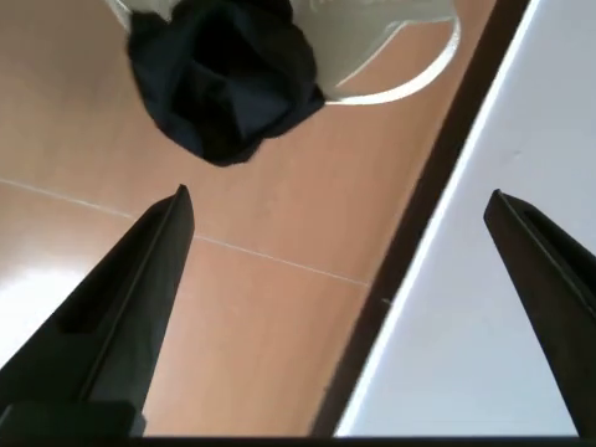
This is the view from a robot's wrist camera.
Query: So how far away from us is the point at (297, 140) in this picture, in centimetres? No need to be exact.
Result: I'd estimate 74 centimetres.
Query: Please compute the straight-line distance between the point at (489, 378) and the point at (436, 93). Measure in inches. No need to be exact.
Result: 21 inches
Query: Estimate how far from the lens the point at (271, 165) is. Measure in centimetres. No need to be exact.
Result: 73 centimetres from the camera.
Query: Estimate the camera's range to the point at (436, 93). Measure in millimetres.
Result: Estimated at 806 millimetres.
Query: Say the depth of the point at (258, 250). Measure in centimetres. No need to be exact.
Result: I'd say 76 centimetres.
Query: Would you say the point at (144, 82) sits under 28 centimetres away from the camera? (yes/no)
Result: No.
